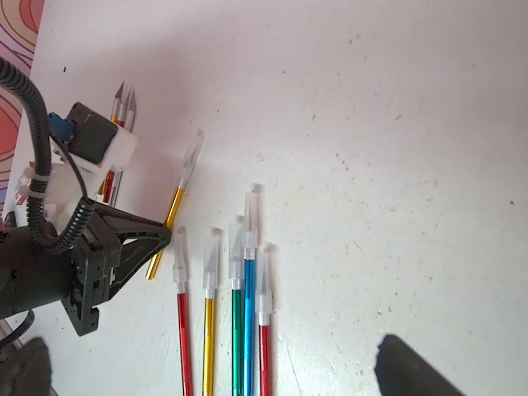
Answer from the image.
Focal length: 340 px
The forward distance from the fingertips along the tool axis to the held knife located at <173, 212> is 215 millimeters.
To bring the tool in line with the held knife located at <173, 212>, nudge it left.
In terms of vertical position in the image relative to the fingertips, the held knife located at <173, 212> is further up.
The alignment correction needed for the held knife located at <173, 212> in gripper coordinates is 44 millimeters left and 103 millimeters down.
